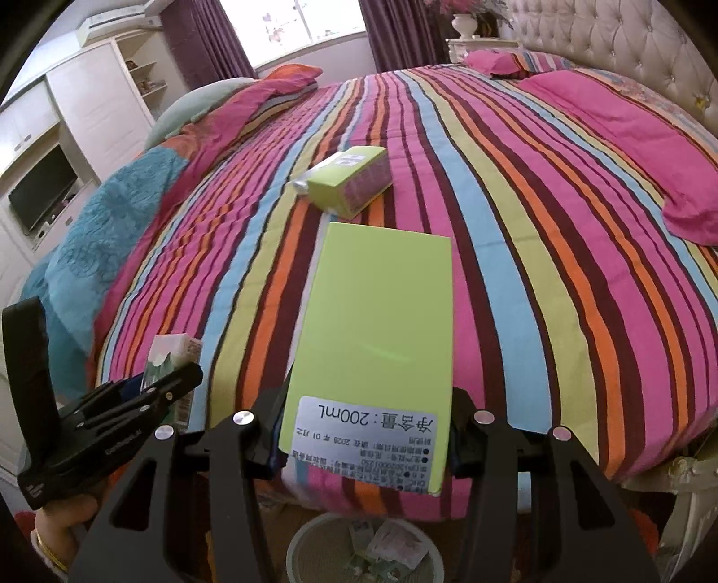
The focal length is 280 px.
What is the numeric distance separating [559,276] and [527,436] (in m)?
0.169

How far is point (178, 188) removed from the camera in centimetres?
55.3

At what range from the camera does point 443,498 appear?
133 mm

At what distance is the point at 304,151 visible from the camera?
0.476 metres

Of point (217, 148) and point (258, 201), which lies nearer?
point (258, 201)

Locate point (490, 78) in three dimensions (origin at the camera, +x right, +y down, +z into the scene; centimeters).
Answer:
(43.3, -74.3, 64.0)

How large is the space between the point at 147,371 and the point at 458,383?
0.232m

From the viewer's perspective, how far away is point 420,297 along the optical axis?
0.090 m

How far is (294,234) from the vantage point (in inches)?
12.27

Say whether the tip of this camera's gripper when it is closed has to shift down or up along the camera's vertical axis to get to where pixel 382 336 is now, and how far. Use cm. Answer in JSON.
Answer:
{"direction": "up", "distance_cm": 2.4}

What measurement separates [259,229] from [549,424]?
374 mm

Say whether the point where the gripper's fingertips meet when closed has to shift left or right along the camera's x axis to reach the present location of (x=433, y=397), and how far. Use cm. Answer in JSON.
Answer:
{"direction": "right", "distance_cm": 1.9}

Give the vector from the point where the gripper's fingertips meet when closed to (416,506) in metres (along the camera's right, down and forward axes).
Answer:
(0.034, 0.102, 0.011)

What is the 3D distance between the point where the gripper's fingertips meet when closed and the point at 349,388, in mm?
51

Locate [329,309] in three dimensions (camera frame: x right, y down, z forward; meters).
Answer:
(-0.011, 0.004, 0.090)

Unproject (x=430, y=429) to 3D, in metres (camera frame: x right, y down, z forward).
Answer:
(0.019, 0.039, 0.072)

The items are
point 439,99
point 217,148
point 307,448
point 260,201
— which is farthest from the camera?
point 217,148

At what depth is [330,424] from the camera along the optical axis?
75 mm

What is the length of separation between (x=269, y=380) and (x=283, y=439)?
0.141 meters

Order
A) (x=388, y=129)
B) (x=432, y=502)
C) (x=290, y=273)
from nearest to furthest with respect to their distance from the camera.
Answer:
(x=432, y=502) → (x=290, y=273) → (x=388, y=129)

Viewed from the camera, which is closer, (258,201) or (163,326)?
(163,326)

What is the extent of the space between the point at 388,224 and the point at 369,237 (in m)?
0.182

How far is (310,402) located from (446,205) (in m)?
0.252

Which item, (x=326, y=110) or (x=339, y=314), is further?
(x=326, y=110)

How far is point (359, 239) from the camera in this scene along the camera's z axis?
10.1 cm

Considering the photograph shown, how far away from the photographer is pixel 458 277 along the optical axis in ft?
0.696

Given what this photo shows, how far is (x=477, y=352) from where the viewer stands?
6.74 inches
